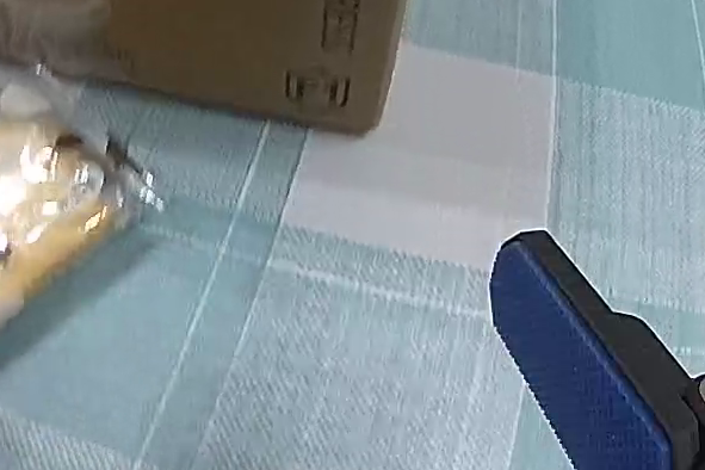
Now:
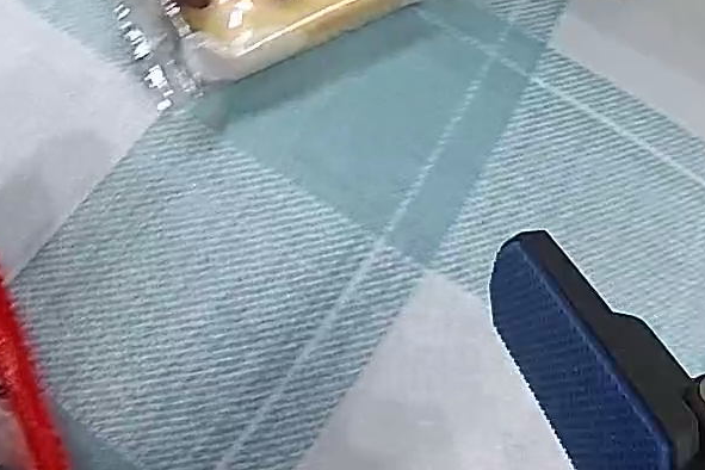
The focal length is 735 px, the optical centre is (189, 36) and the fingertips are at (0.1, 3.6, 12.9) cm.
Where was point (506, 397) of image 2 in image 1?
out of view
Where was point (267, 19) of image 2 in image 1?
out of view
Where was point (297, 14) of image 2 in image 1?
[13, 276]
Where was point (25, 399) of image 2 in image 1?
out of view
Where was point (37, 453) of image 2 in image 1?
out of view
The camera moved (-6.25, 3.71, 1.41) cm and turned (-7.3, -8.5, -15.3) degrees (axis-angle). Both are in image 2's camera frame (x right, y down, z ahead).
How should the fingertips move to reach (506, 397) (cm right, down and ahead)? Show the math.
Match in image 1: out of view, so can't triangulate
Depth ≈ 15.0 cm
Right of the camera ≈ 7.7 cm
Down from the camera ≈ 8.7 cm
Offset = (right, down, depth) - fingertips = (7.7, 8.7, 15.0) - (0.1, 3.6, 12.9) = (7.6, 5.1, 2.1) cm
Is that point where the fingertips would close? no
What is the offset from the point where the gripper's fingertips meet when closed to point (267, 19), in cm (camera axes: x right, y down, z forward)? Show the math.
Match in image 1: out of view, so can't triangulate
Depth ≈ 19.6 cm
Right of the camera = (x - centre x) * depth / focal length = (267 - 189) * 19.6 / 735 = 2.1 cm
Down from the camera = (y - centre y) * depth / focal length = (19 - 36) * 19.6 / 735 = -0.5 cm
Offset = (right, down, depth) - fingertips = (2.1, -0.5, 19.6) - (0.1, 3.6, 12.9) = (2.0, -4.1, 6.7) cm
Is that point where the fingertips would close? no
